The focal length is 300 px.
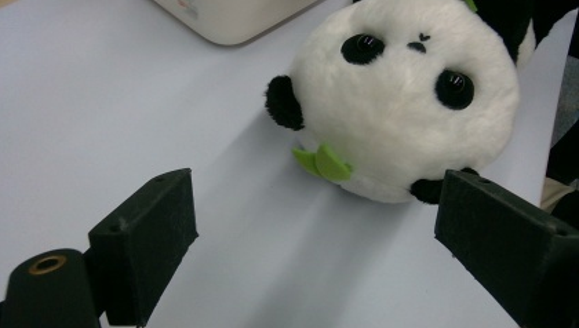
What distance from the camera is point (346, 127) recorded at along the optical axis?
157mm

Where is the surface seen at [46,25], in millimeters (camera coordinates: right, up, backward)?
(-233, 133, -285)

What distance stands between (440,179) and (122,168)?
212 millimetres

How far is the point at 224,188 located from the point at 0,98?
0.198 m

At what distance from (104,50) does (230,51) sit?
0.380 feet

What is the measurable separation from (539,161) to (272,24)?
27.7 cm

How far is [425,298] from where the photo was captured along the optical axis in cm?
19.1

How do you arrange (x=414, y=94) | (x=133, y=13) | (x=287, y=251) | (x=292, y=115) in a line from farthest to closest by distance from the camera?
(x=133, y=13) → (x=287, y=251) → (x=292, y=115) → (x=414, y=94)

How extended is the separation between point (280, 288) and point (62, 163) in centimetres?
17.9

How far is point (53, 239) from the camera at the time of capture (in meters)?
0.189

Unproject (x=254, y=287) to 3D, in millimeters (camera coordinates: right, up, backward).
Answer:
(-22, -77, -185)

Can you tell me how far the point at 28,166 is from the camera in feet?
0.694

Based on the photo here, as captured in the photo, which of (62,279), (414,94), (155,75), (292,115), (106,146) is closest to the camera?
(62,279)

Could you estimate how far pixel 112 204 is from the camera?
20.3 cm

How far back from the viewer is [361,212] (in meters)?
0.217

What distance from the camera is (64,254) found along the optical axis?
6.5 centimetres

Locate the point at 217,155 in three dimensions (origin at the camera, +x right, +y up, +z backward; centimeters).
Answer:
(-5.5, 0.7, -23.0)

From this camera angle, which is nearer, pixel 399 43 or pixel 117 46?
pixel 399 43

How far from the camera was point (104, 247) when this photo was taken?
2.53 inches

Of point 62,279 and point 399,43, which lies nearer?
point 62,279

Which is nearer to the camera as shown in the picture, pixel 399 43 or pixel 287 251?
pixel 399 43

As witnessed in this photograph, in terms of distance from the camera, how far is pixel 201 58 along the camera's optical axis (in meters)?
0.281

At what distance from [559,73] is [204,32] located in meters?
0.372
